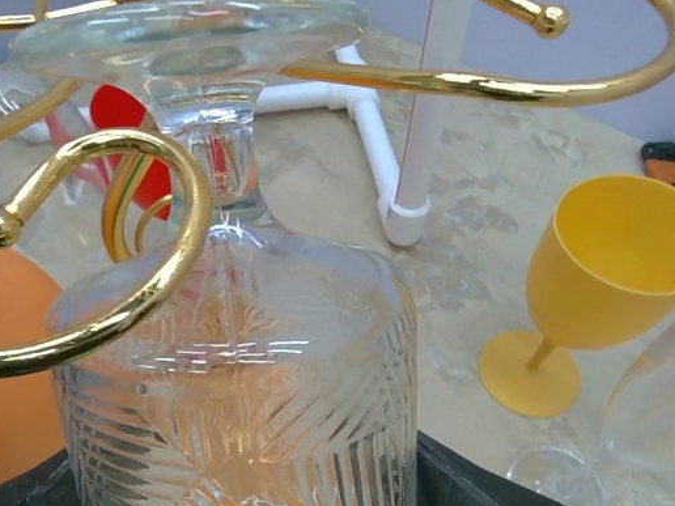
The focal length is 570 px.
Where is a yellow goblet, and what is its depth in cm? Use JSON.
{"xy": [628, 246], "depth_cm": 33.6}
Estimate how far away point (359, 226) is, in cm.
51.8
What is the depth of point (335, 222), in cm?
52.2
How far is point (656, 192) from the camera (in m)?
0.315
